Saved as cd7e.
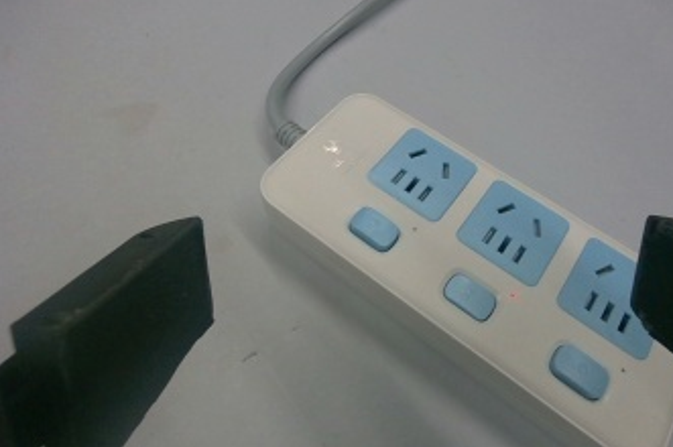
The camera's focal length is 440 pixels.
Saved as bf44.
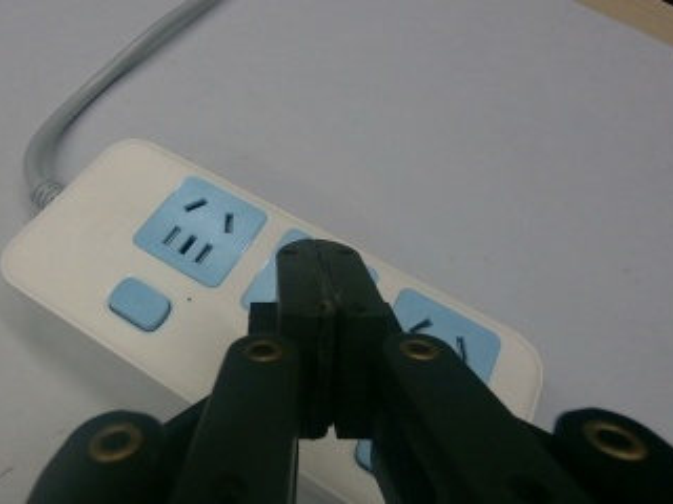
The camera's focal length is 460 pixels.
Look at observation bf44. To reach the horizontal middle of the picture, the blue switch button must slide right.
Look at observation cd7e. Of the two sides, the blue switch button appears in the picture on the right.
